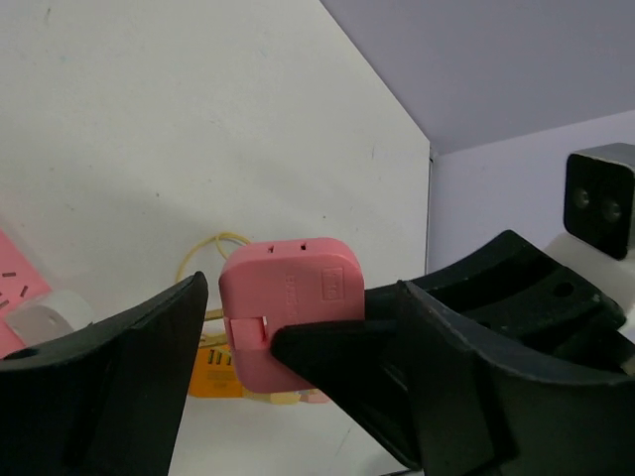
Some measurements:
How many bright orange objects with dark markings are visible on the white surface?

There is one bright orange object with dark markings.

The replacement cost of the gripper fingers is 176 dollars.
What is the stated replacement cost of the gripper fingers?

The stated replacement cost is 176 dollars.

Measure the straight-line distance from the spot at pixel column 294, row 372 to the spot @ column 288, row 288. Tell me briefly.

Around 4.0 cm, point to point.

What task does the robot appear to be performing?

Picking up a pink object

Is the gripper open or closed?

Closed around an object

Is the spot at pixel column 294, row 372 or the spot at pixel column 266, row 41 the nearer one? Tell me briefly.

The spot at pixel column 294, row 372 is nearer.

farther from camera: the spot at pixel column 562, row 303 or the spot at pixel column 391, row 30? Tell me briefly.

It would be the spot at pixel column 391, row 30.

Is the distance from the camera to the spot at pixel column 99, row 116 smaller than the distance from the camera to the spot at pixel column 633, row 170? Answer yes or no.

No.

